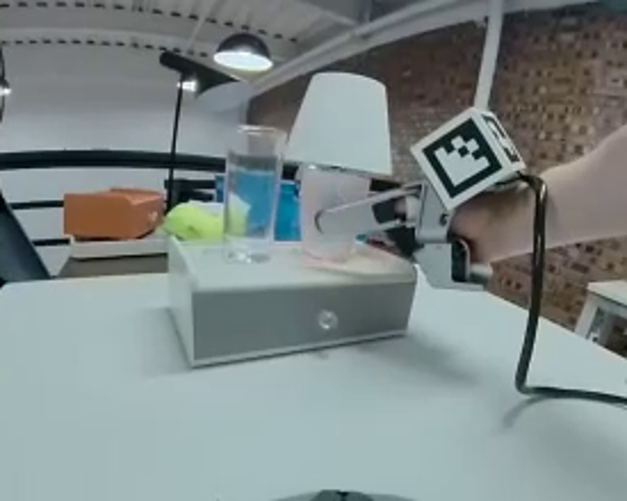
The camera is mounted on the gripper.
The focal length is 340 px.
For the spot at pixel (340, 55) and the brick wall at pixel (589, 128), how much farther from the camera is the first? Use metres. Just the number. 2.31
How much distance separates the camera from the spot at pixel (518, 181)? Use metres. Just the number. 0.28
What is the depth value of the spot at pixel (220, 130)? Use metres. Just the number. 5.38
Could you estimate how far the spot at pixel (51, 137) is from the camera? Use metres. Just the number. 4.23
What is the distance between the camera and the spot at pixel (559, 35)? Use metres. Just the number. 1.79
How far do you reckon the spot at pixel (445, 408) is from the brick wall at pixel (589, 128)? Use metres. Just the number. 2.23
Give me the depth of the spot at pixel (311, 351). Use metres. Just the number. 0.32
